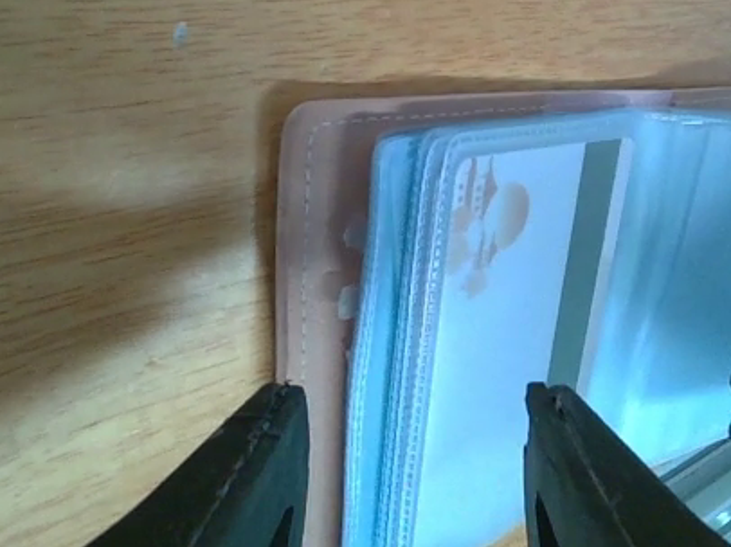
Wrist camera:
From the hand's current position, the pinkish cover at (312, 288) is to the left.
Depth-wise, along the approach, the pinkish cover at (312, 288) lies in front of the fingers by 32mm.
